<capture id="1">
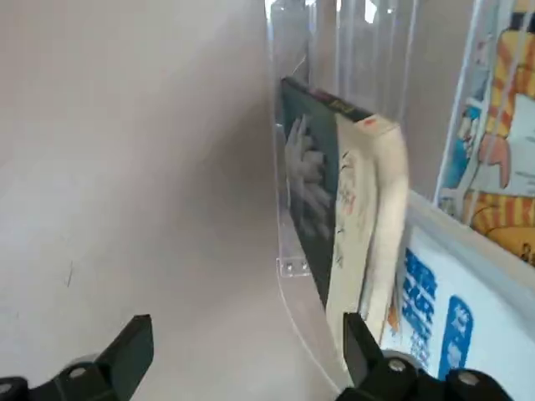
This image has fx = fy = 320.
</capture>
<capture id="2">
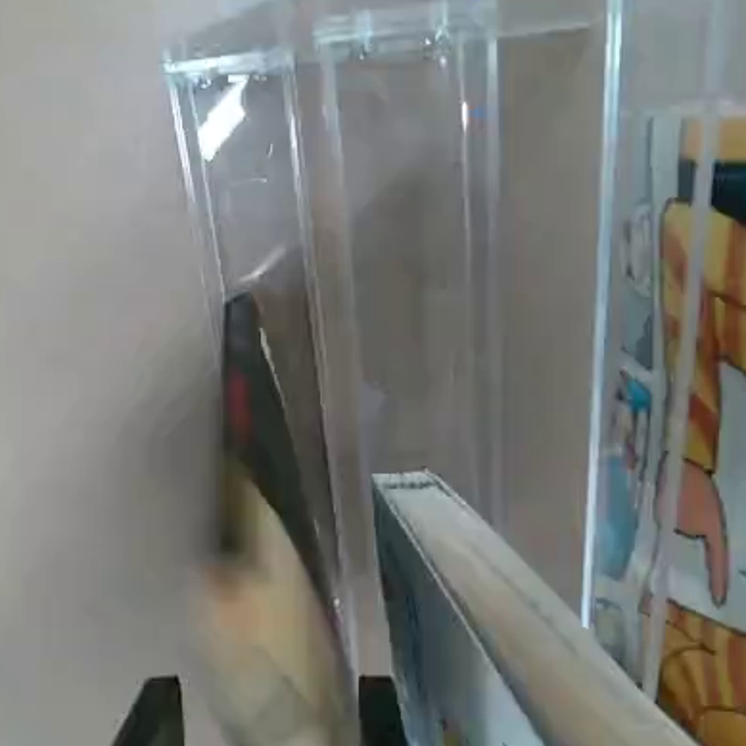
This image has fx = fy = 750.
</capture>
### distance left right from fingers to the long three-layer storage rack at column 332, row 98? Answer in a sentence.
The sideways correction needed to align the end effector with the long three-layer storage rack at column 332, row 98 is 0.6 in right.

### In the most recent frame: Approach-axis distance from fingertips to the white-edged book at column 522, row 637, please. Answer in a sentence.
Counting only the direction the gripper points, the white-edged book at column 522, row 637 is ahead of the jaw tips by 0.6 in.

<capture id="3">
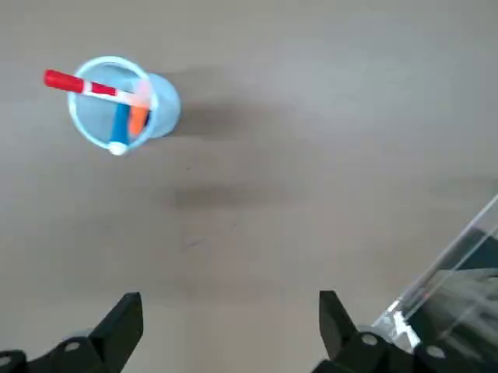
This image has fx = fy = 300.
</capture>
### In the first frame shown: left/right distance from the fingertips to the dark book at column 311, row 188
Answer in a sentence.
I need to move sideways to line up with the dark book at column 311, row 188, and the move is 1.7 in right.

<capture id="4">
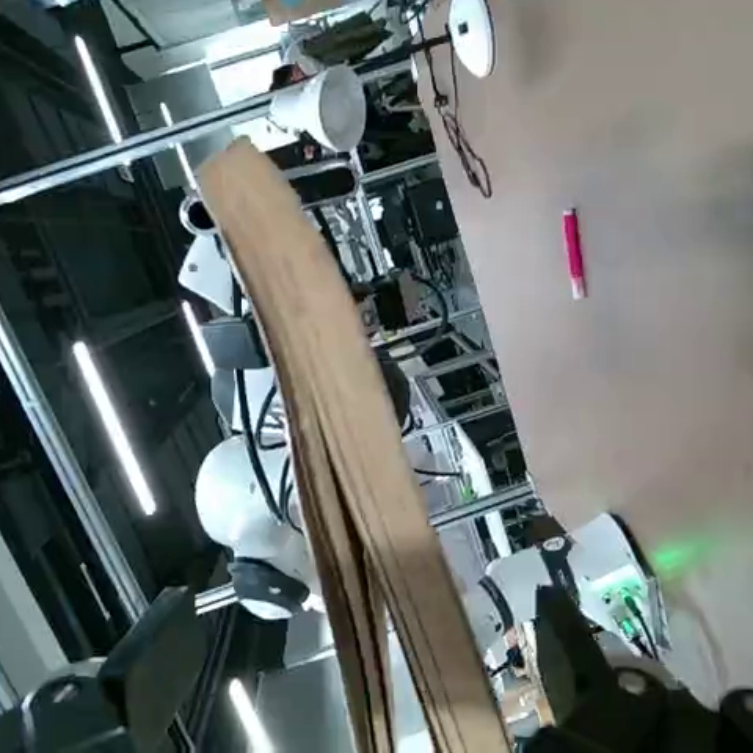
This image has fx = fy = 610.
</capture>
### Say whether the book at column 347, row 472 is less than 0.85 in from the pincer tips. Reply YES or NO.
NO

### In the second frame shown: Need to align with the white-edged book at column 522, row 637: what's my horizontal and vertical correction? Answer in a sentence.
The sideways and vertical offset from the gripper's axis to the white-edged book at column 522, row 637 is 2.2 in right and 0.4 in up.

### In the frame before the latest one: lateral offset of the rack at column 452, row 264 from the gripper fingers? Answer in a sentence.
The left-right offset of the rack at column 452, row 264 with respect to the end effector is 11.0 in right.

